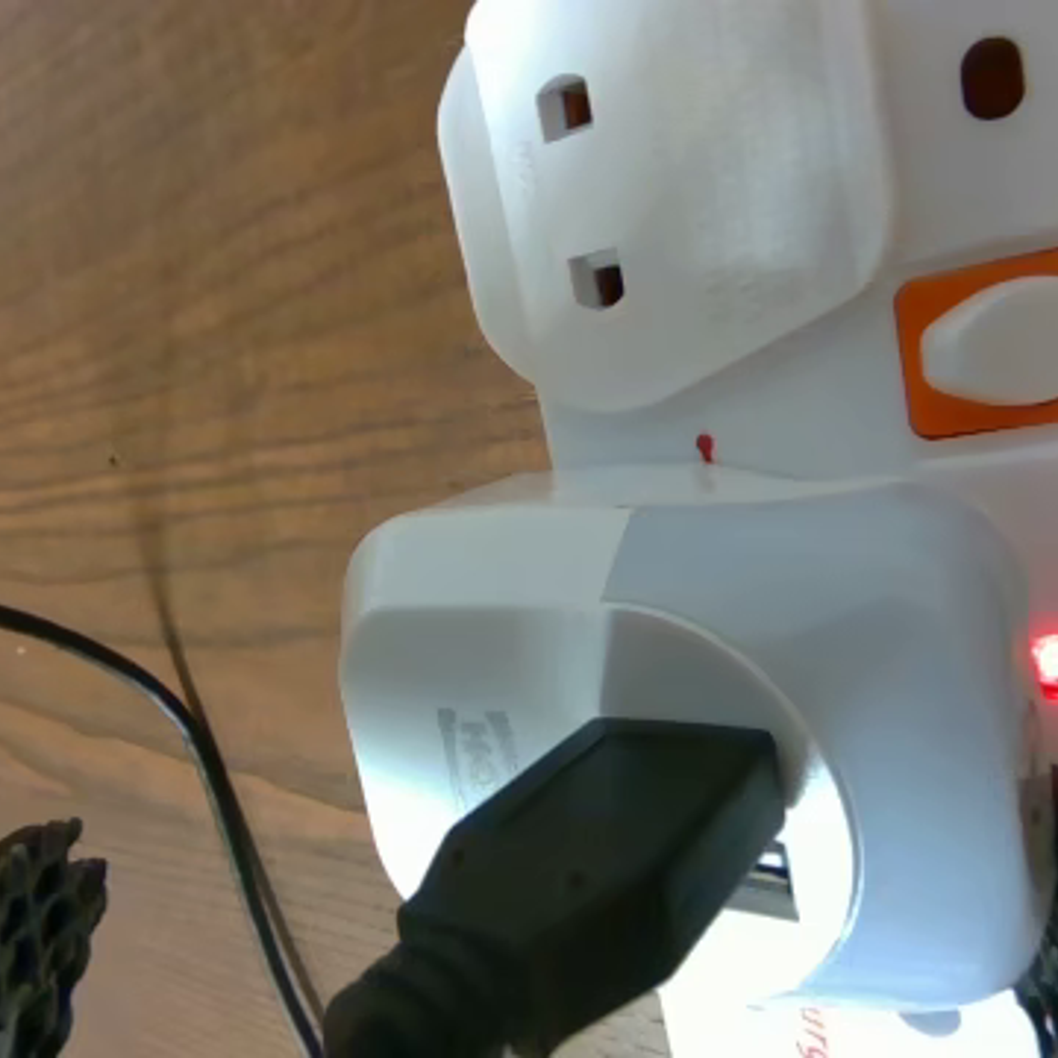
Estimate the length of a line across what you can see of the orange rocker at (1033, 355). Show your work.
True size ≈ 1.5 cm
Opposite edges: (1020, 258), (1043, 424)
Size in the image = √((1043 - 1020)² + (424 - 258)²) = 168 px
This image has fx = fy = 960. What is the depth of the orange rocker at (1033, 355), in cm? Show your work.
Depth = focal length × true size / size in the image = 960 × 1.5 / 168 = 8.6 cm
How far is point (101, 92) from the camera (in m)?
0.186
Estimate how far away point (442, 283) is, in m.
0.152
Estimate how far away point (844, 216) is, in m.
0.089
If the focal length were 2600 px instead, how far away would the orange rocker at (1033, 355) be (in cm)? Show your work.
Depth = focal length × true size / size in the image = 2600 × 1.5 / 168 = 23.2 cm
